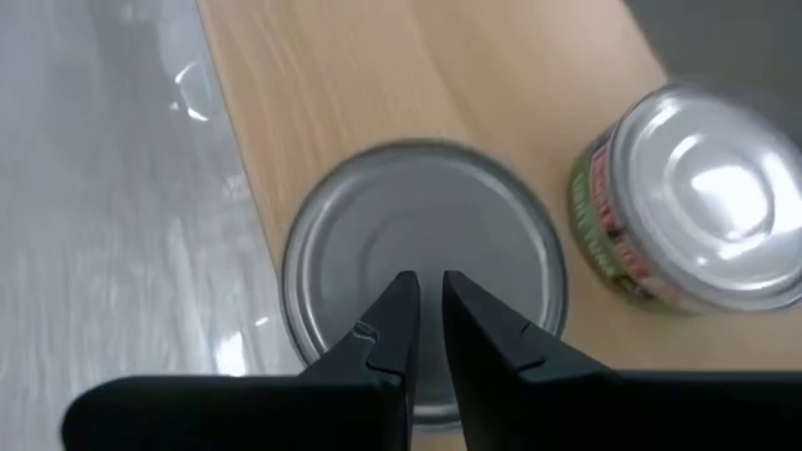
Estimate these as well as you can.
Q: How far should the end effector advance along its axis to be level with the flat-lidded grey tin located at x=686, y=179? Answer in a sentence.
A: For the fingertips to be even with the flat-lidded grey tin located at x=686, y=179, the arm must advance 3.4 centimetres.
Q: Robot, how far up or down in your own frame do you need to shift to line up with the flat-lidded grey tin located at x=686, y=179? Answer in a sentence.
A: In the wrist camera image, the vertical offset of the flat-lidded grey tin located at x=686, y=179 from the gripper's pointing line is 2.3 centimetres up.
Q: In which direction and by how much should the end effector translate sideways to align with the flat-lidded grey tin located at x=686, y=179? Answer in a sentence.
A: Centering the tool tip on the flat-lidded grey tin located at x=686, y=179 calls for a sideways translation of 8.3 centimetres to the right.
